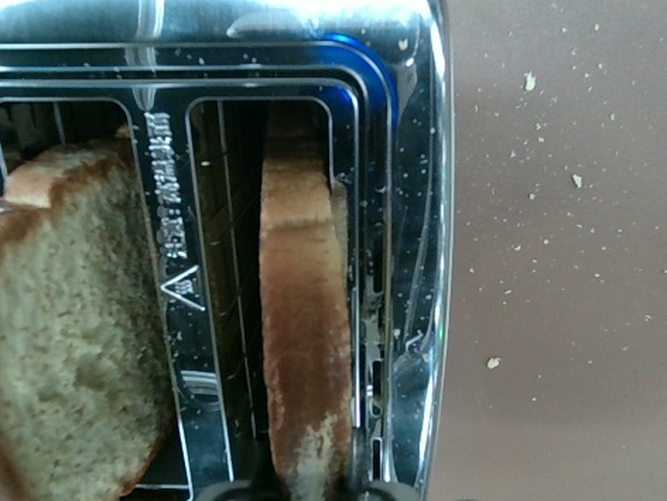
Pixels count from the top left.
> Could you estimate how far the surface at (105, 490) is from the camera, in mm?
roughly 167 mm
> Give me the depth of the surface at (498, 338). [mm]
roughly 365 mm
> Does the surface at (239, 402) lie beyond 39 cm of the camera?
no
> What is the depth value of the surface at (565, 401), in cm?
roughly 38 cm
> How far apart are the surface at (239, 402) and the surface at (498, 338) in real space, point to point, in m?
roughly 0.23 m
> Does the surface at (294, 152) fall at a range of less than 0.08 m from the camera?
no
